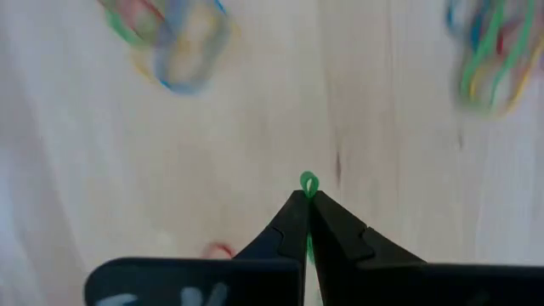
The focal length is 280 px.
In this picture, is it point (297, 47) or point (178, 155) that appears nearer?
point (297, 47)

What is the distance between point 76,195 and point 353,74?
0.247m

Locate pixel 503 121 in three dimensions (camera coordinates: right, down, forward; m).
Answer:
(0.160, -0.024, 0.190)

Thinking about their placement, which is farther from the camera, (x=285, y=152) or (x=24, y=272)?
(x=24, y=272)

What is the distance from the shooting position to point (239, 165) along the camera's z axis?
0.704 feet

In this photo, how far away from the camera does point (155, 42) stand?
202 mm

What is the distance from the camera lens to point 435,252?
213 mm

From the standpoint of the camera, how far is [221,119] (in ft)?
0.685

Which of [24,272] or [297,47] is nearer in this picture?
[297,47]

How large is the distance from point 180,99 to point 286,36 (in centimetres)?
9.1

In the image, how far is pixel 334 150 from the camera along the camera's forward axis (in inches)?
8.07

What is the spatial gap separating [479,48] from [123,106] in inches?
10.22

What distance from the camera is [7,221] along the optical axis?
0.247 metres

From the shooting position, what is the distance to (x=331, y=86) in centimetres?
19.6

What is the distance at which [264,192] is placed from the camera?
8.54 inches

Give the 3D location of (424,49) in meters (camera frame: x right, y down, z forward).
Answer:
(0.102, -0.072, 0.186)

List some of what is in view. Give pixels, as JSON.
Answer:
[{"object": "green band", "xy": [308, 182]}]

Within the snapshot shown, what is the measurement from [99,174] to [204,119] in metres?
0.105
